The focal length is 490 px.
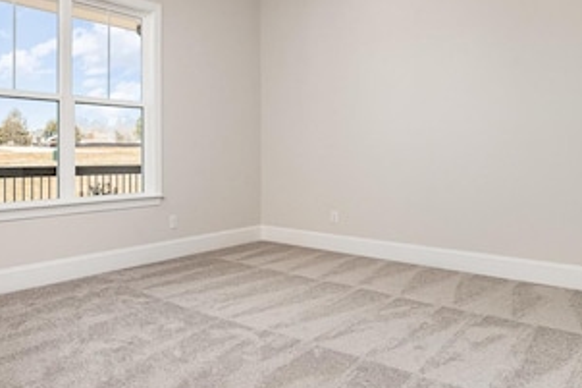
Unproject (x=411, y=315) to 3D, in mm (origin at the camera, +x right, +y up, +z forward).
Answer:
(678, -724, 3362)

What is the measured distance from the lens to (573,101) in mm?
4145

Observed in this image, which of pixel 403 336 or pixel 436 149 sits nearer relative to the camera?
pixel 403 336

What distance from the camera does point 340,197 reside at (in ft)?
17.1

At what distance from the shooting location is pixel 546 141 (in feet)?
14.0

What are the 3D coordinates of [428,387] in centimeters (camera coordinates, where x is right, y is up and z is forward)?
(54, -81, 240)

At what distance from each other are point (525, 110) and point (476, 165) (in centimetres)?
55

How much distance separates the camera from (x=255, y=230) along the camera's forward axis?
18.6 ft

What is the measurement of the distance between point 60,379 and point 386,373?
1478mm

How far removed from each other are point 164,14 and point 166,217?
6.30 ft

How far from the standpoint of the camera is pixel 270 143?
18.5 ft

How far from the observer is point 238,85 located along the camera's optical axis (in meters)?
5.33

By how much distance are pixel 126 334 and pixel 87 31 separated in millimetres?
2575

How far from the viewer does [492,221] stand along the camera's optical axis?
4.51 m

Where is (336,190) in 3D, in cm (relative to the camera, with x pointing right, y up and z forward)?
(39, 6, 524)

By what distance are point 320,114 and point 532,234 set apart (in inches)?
82.3

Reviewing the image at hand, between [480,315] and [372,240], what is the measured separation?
167 centimetres

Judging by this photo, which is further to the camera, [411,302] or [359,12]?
[359,12]

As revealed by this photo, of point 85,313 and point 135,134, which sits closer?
point 85,313

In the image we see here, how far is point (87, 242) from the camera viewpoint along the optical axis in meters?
3.81

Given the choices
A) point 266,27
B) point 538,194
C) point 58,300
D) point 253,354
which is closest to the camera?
point 253,354

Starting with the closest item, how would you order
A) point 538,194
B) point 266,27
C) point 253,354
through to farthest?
point 253,354
point 538,194
point 266,27

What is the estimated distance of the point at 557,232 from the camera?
14.0ft
